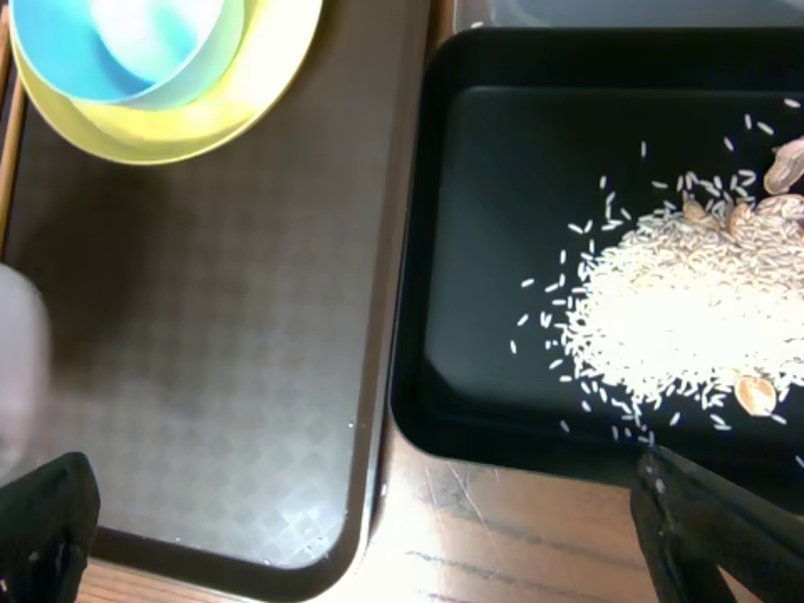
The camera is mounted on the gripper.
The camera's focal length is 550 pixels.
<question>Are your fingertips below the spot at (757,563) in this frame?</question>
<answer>no</answer>
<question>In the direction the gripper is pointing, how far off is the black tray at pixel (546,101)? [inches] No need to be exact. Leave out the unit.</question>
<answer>8</answer>
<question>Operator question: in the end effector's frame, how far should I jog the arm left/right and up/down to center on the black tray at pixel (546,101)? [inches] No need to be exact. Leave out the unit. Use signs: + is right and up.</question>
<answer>(4, 2)</answer>
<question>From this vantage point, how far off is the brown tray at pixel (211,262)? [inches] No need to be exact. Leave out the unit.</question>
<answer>12</answer>
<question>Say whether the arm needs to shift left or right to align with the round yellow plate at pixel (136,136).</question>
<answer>left</answer>
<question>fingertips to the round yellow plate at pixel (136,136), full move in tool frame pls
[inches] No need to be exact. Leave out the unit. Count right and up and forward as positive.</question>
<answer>(-5, 1, 9)</answer>
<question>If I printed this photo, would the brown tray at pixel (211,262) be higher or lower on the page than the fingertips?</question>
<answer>higher</answer>
